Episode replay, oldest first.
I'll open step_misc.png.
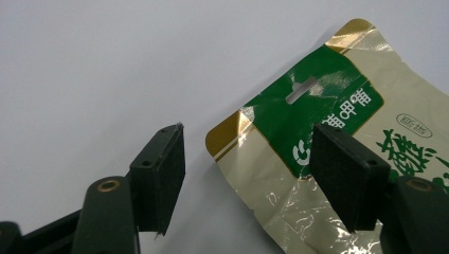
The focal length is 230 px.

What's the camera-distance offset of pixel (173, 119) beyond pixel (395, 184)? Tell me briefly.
Taking pixel (395, 184) as the reference, pixel (173, 119) is farther away by 7.7 centimeters.
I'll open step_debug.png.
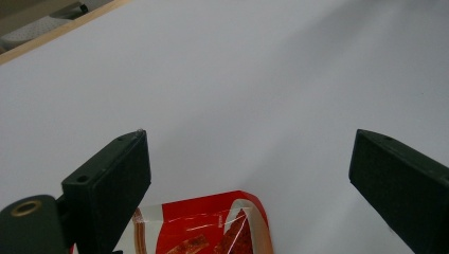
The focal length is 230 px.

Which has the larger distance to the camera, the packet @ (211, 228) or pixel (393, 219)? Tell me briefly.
Of the packet @ (211, 228) and pixel (393, 219), the one sitting further away is the packet @ (211, 228).
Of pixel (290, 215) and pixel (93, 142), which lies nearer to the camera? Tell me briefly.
Comparing how far pixel (290, 215) and pixel (93, 142) are from the camera, the nearer is pixel (290, 215).
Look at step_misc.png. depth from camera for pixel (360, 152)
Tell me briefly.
In camera coordinates, pixel (360, 152) has a depth of 7.3 centimeters.
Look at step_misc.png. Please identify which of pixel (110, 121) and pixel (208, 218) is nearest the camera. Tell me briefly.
Between pixel (208, 218) and pixel (110, 121), the nearer to the camera turns out to be pixel (208, 218).
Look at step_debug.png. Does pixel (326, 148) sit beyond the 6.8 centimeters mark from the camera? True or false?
true
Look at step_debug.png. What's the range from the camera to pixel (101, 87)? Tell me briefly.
From the lens, pixel (101, 87) is about 24.4 centimeters away.
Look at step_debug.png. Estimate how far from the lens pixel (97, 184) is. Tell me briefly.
Pixel (97, 184) lies at roughly 6.2 centimeters from the camera.
